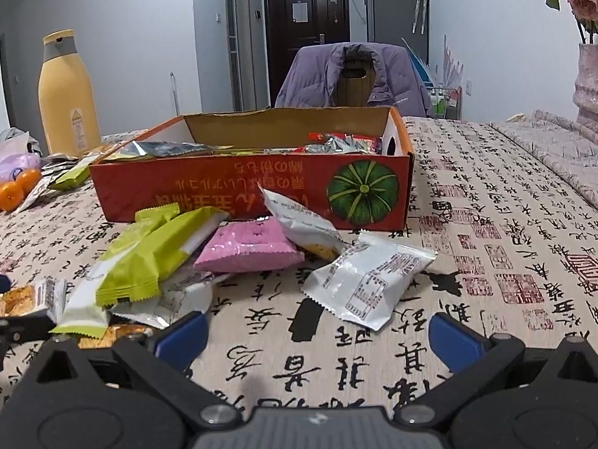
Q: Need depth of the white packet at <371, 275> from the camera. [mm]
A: Around 213 mm
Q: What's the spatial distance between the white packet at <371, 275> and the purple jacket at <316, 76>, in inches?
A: Around 46.1 in
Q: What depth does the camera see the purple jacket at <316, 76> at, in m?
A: Around 1.199 m
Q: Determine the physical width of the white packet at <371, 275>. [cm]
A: Around 5.0 cm
